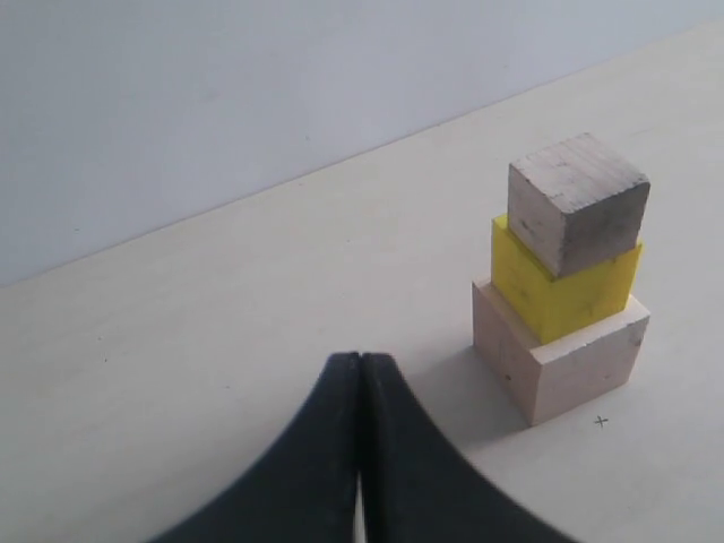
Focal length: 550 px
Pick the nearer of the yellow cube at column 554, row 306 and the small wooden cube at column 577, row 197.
small wooden cube
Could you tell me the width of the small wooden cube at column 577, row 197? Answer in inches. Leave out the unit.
2.9
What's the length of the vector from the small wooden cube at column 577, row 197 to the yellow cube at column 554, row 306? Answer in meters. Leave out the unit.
0.074
